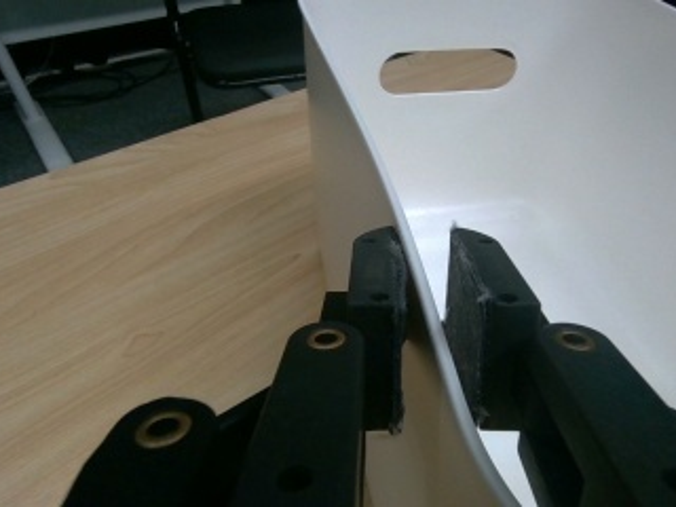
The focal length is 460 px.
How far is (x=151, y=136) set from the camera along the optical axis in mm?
1532

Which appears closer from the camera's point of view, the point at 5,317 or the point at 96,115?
the point at 5,317

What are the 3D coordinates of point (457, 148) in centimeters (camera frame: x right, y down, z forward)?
(7.9, -6.9, 29.6)

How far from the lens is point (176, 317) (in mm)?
265

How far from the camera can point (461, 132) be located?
0.29m

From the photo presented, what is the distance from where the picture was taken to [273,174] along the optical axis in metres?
0.36

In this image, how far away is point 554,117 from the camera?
282mm

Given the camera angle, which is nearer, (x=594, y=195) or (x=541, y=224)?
(x=594, y=195)

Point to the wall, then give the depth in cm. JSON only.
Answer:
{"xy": [632, 191], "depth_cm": 24.8}

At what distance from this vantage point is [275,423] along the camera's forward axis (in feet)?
0.19

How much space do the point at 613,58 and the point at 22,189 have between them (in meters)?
0.40

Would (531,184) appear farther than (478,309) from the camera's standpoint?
Yes

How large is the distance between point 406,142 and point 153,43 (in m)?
2.01

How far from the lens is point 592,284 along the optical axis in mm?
262

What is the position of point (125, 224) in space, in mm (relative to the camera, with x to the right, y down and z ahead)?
(-142, -19, 322)

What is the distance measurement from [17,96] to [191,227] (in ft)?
5.10

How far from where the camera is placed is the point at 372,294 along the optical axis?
3.13 inches

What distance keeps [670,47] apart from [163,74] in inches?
76.46
